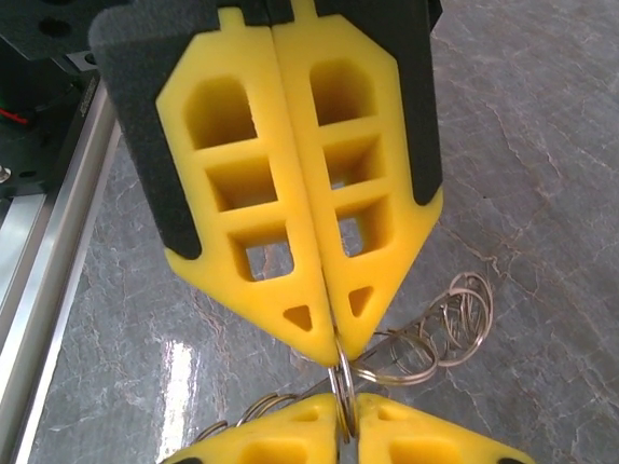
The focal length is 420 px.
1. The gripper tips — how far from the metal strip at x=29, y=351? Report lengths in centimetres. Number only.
21.7
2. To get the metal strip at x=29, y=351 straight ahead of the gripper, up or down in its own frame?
down
